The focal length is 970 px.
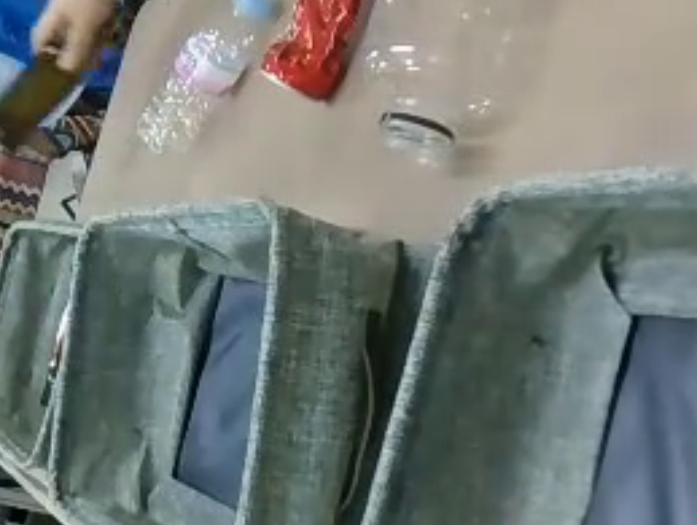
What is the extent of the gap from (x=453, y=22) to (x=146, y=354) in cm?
34.4

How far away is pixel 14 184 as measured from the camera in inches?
90.74

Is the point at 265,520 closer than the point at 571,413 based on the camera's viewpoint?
No

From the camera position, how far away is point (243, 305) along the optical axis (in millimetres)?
701

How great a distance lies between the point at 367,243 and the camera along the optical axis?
1.705ft

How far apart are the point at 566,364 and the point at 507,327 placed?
3.2 cm

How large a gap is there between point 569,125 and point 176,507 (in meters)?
0.398

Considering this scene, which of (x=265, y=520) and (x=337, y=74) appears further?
(x=337, y=74)

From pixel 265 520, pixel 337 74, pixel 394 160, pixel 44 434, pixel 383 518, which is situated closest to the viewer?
pixel 383 518

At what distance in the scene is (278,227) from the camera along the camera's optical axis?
18.44 inches

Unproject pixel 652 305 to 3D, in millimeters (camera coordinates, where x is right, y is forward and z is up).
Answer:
(129, 398, -16)

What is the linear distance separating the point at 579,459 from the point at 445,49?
285mm

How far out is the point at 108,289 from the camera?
0.715 metres

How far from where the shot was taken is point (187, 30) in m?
0.987

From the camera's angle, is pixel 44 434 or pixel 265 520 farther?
pixel 44 434

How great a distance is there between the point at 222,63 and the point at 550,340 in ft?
1.576

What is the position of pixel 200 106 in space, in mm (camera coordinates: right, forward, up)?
(-133, 880, 145)

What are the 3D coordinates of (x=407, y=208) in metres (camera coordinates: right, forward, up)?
(0.036, 0.580, 0.032)

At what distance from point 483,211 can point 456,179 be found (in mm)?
162

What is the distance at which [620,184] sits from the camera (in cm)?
33.7

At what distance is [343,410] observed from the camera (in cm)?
48.5

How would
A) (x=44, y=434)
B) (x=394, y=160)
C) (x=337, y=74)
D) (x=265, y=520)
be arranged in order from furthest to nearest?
(x=44, y=434) > (x=337, y=74) > (x=394, y=160) > (x=265, y=520)

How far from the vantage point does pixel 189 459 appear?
696mm
